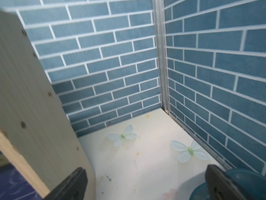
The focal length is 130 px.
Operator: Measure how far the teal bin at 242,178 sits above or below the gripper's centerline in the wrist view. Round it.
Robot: Down 6 in.
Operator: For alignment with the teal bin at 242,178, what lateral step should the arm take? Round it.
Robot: Right 8 in.
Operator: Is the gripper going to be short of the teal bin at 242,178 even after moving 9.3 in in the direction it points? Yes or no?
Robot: No.
